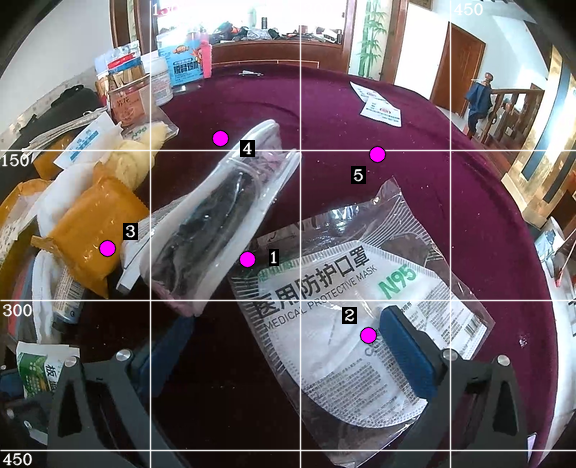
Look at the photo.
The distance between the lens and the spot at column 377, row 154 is 21.7 cm.
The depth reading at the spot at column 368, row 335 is 10.3 cm.
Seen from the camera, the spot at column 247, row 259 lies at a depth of 13.3 cm.
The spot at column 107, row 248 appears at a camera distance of 10.6 cm.
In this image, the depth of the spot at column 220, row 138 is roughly 22.6 cm.
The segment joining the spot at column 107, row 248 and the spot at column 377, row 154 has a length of 26.2 cm.
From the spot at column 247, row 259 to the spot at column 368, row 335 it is 8.2 cm.
